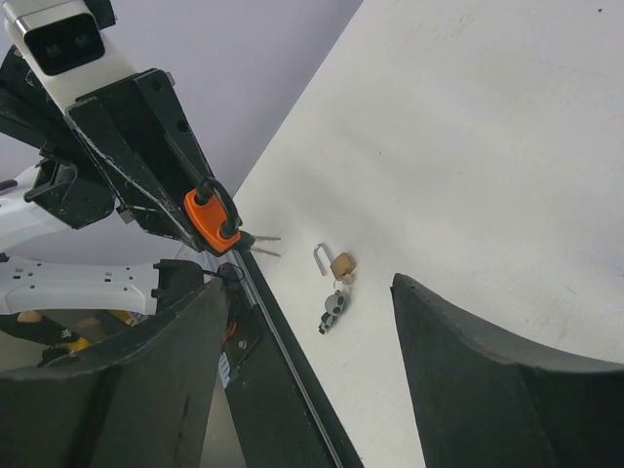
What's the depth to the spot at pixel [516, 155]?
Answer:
Approx. 38.7cm.
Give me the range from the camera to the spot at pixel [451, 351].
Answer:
Approx. 8.6cm.
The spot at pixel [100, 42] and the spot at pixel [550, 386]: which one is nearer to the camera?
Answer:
The spot at pixel [550, 386].
